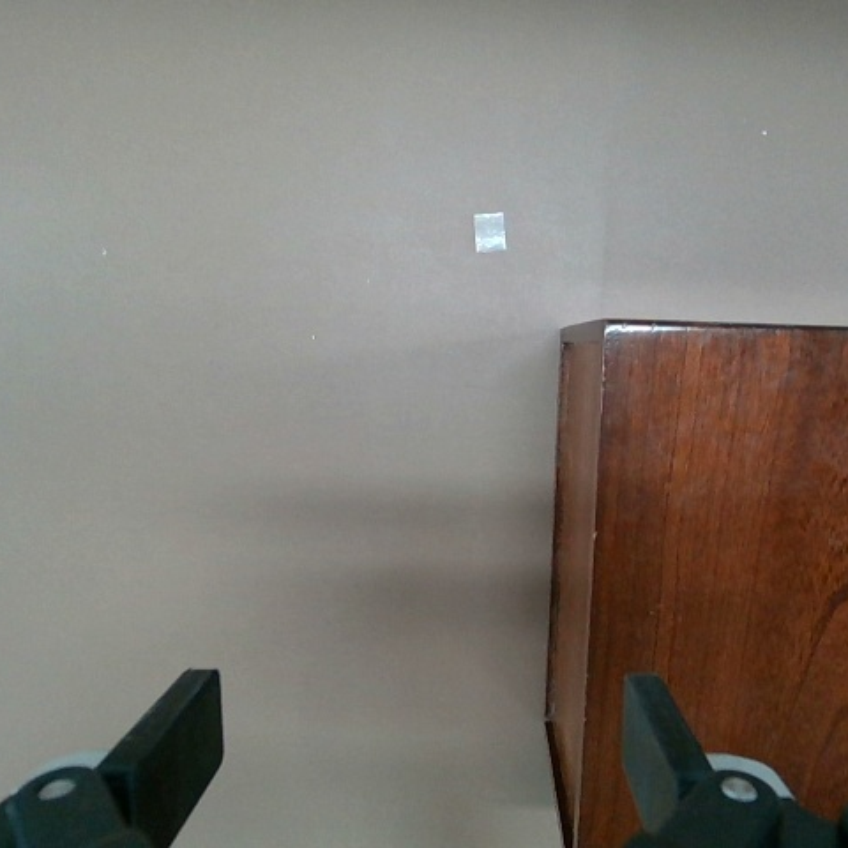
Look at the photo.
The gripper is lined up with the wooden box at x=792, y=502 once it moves 18.2 cm to the right and 0.7 cm up.
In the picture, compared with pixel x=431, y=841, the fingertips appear higher.
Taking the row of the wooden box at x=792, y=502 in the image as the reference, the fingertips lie below it.
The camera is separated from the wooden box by 36.0 cm.
